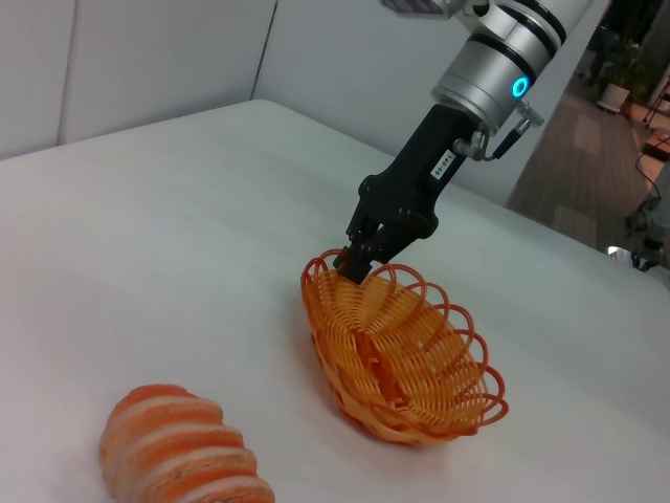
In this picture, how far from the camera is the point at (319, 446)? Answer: 14.4in
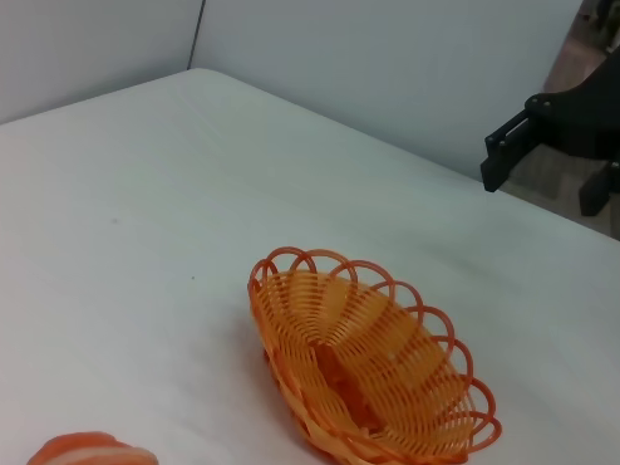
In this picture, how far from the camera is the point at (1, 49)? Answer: 23.1in
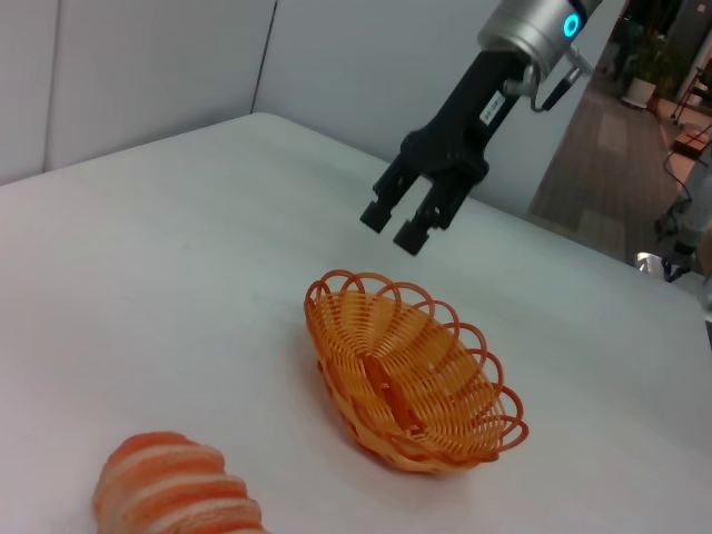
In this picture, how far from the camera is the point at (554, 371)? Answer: 21.5in
